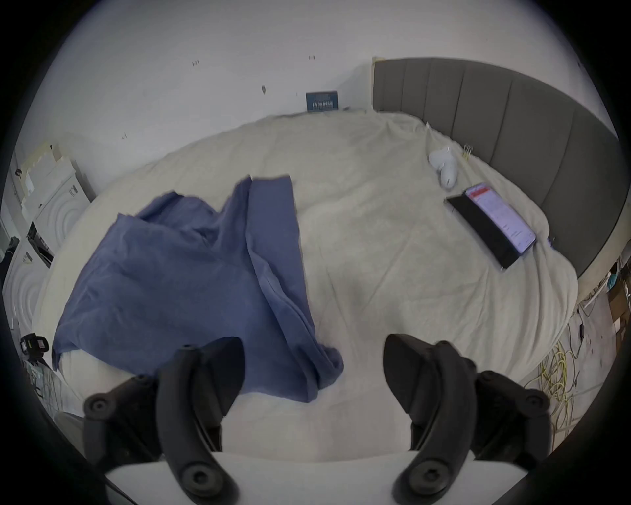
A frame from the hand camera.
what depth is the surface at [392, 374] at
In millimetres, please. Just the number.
95
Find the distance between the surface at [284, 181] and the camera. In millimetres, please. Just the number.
296
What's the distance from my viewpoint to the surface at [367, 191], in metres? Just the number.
0.28
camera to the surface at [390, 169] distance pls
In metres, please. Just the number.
0.31
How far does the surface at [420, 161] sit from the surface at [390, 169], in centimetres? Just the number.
9
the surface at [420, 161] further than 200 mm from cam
yes
